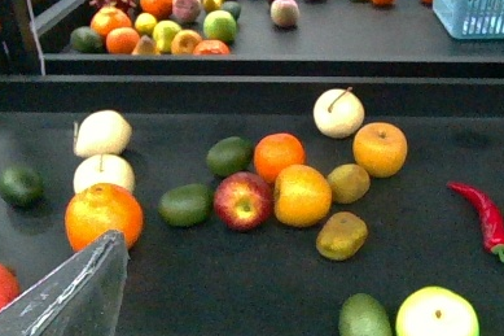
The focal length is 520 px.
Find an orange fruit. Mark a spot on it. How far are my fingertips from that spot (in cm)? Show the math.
Where the fingertips would meet: pixel (342, 250), depth ≈ 10.0 cm
Orange fruit: pixel (104, 206), depth ≈ 65.3 cm
Ahead = object depth - fingertip depth = 65.3 - 10.0 = 55.3 cm
Right of the fingertips ≈ -25.9 cm
Down from the fingertips ≈ 6.9 cm
Total distance = √(ahead² + right² + down²) = √(55.3² + (-25.9)² + 6.9²) = 61.5 cm
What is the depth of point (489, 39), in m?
1.53
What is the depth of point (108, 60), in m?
1.12
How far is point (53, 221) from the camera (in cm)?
75.1
